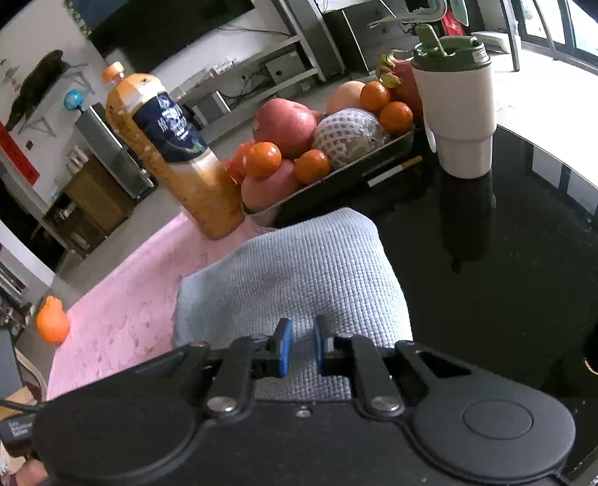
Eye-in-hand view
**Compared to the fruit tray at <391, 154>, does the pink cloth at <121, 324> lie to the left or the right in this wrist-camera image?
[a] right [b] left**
[b]

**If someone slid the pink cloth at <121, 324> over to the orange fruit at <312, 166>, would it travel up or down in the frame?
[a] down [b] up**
[b]

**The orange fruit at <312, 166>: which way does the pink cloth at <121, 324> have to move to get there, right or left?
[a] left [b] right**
[b]

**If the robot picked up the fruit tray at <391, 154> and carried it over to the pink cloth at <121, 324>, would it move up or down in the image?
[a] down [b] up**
[a]

